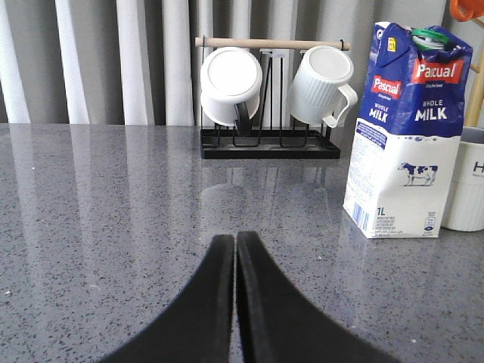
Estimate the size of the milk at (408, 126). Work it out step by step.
Real size ≈ 19.4 cm
Endpoints: (390, 237), (425, 27)
Size in pixels = √((425 - 390)² + (237 - 27)²) = 213 px
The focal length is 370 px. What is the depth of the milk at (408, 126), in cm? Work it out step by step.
Distance from the camera = focal length · real size / size in pixels = 370 · 19.4 / 213 = 33.7 cm
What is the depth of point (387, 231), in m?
0.365
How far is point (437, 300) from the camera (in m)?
0.286
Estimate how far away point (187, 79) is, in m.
0.729
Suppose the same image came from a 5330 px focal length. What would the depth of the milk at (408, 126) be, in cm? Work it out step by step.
Distance from the camera = focal length · real size / size in pixels = 5330 · 19.4 / 213 = 485.5 cm
